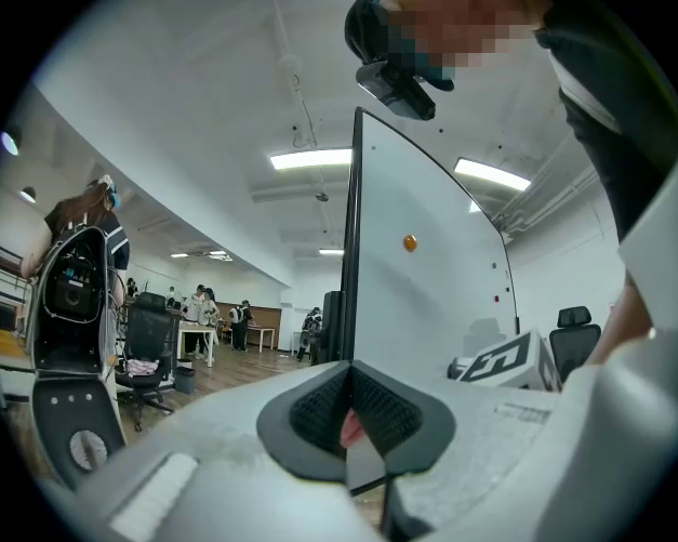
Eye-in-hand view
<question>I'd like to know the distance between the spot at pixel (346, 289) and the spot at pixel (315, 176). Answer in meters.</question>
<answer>I get 2.954 meters.</answer>
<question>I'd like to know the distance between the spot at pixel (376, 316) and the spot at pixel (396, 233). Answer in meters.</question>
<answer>I get 0.158 meters.</answer>
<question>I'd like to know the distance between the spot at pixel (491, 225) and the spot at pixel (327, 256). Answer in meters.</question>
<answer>I get 4.442 meters.</answer>
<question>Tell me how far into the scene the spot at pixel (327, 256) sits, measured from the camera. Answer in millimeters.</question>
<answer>The camera is 4986 millimeters from the spot at pixel (327, 256).</answer>
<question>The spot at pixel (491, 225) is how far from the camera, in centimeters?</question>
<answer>72.2 centimeters or so.</answer>
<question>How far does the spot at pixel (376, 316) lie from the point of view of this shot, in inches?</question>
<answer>Looks like 8.9 inches.</answer>
